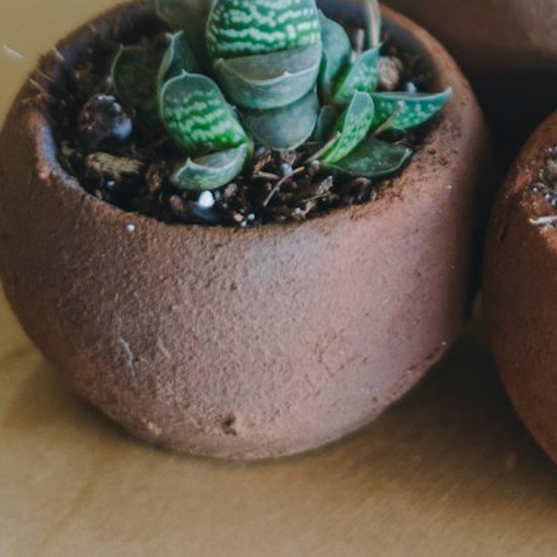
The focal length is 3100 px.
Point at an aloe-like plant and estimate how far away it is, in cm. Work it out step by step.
Position in the image: (268, 63)
Edges: (158, 4), (410, 150)
Span in pixels = sqrt((410 - 158)^2 + (150 - 4)^2) = 291 px
Physical span ≈ 3.9 cm
Distance from the camera = focal length * physical span / span in pixels = 3100 * 3.9 / 291 = 41.5 cm
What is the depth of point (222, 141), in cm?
41.1
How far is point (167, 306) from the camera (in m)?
0.406
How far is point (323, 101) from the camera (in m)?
0.422
